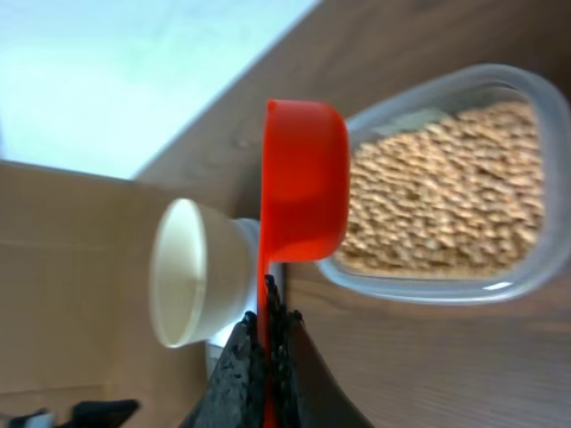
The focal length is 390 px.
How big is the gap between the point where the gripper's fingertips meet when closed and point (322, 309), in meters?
0.29

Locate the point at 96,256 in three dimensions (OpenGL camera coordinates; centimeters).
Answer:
(-55.5, -12.4, -109.6)

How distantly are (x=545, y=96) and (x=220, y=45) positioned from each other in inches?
17.59

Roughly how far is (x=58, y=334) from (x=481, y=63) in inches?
45.18

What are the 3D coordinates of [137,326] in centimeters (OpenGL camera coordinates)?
(-35.4, -26.8, -89.7)

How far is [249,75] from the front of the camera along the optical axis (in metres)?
0.57

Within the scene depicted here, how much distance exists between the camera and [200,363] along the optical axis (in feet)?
1.93

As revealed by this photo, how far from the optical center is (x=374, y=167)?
0.28 m

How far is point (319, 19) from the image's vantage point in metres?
0.44

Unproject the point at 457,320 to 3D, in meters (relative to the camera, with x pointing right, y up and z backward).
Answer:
(0.115, -0.072, -0.268)

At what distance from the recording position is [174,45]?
526 millimetres

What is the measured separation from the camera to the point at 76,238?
1.07 metres

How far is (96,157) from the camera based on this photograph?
3.170 ft

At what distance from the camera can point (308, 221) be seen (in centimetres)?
10.8

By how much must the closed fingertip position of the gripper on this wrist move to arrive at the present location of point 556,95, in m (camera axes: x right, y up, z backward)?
(0.122, 0.085, -0.077)

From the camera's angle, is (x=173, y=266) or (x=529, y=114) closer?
(x=529, y=114)

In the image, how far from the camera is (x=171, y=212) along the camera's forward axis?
47.5 cm

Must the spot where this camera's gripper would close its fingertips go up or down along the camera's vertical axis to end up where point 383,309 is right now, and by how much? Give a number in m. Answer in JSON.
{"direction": "down", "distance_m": 0.043}

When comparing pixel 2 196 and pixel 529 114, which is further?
pixel 2 196

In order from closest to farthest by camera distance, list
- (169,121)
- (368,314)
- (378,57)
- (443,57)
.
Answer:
(443,57) → (368,314) → (378,57) → (169,121)

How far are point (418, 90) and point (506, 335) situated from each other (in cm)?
15.6

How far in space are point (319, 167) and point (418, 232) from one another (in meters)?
0.15

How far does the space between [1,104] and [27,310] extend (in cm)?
57.5

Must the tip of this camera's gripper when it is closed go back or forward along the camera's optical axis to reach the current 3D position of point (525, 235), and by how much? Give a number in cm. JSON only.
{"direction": "forward", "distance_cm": 9.6}

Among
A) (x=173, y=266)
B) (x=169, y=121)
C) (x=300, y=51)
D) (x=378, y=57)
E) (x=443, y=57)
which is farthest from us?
(x=169, y=121)

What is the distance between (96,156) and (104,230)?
0.26 metres
